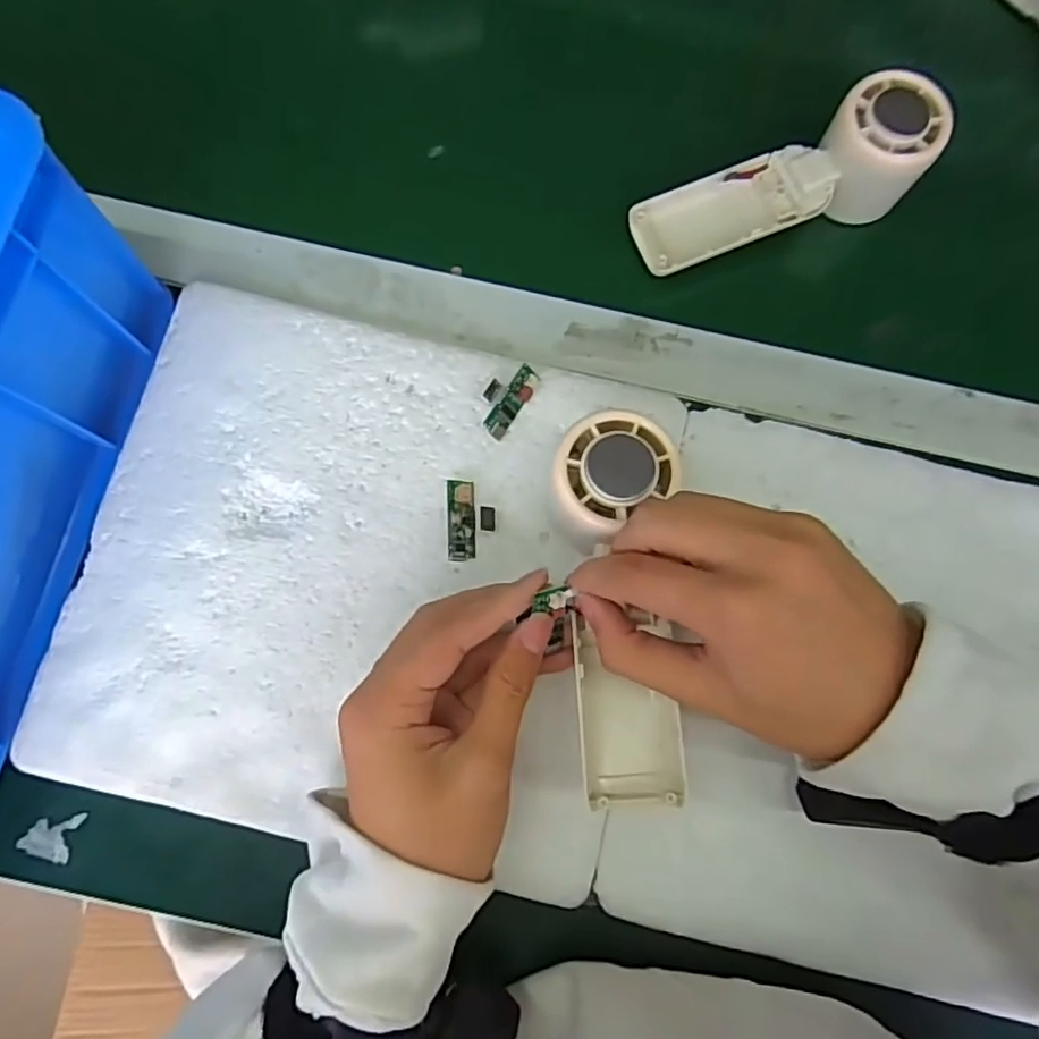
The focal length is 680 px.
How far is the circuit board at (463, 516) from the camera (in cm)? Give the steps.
Opposite edges: (461, 480), (461, 562)
True span ≈ 4.0 cm
Span in the image = 562 - 480 = 82 px
Depth = focal length · true span / span in the image = 680 · 4.0 / 82 = 33.2 cm
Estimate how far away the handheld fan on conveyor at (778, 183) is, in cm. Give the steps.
Opposite edges: (647, 269), (950, 101)
True span ≈ 18.7 cm
Span in the image = √((950 - 647)² + (269 - 101)²) = 346 px
Depth = focal length · true span / span in the image = 680 · 18.7 / 346 = 36.8 cm
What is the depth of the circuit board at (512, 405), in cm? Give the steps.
Opposite edges: (529, 365), (485, 427)
True span ≈ 3.8 cm
Span in the image = √((529 - 485)² + (427 - 365)²) = 76 px
Depth = focal length · true span / span in the image = 680 · 3.8 / 76 = 34.0 cm
